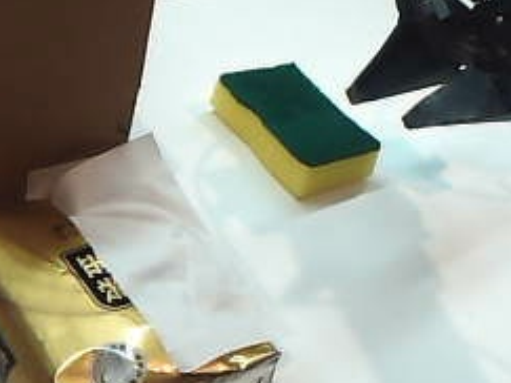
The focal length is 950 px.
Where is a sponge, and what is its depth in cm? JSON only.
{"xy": [316, 150], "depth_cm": 62.1}
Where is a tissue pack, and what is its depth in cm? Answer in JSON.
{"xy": [78, 369], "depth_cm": 39.0}
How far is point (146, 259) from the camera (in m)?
0.44
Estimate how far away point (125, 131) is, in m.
0.48
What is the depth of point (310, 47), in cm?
78.2
